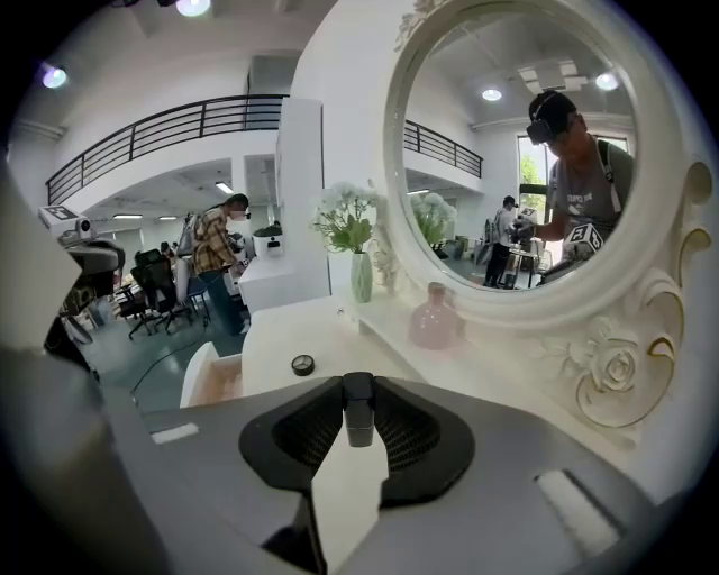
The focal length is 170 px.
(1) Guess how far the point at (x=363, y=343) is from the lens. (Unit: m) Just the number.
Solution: 0.434
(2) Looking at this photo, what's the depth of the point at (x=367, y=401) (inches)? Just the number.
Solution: 3.6
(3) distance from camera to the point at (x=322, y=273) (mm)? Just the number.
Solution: 1174
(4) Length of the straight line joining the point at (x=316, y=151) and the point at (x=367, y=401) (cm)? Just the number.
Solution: 127.4
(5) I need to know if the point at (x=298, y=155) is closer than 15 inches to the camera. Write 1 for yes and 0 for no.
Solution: 0
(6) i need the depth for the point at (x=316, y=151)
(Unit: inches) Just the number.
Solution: 35.0
